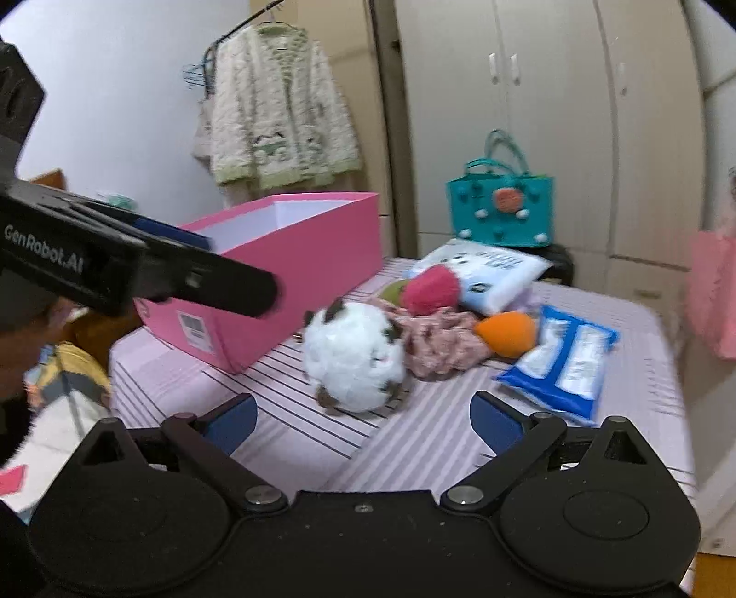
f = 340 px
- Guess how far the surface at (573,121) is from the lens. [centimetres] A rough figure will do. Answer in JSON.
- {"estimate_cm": 78}
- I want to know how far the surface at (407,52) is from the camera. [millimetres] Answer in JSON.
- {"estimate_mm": 929}
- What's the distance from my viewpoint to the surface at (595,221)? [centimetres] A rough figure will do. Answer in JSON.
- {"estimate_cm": 90}
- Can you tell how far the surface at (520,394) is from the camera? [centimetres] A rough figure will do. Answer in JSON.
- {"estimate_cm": 24}
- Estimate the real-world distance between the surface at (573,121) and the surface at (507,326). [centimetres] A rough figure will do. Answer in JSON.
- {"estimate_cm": 97}
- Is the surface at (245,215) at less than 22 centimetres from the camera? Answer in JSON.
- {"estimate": false}
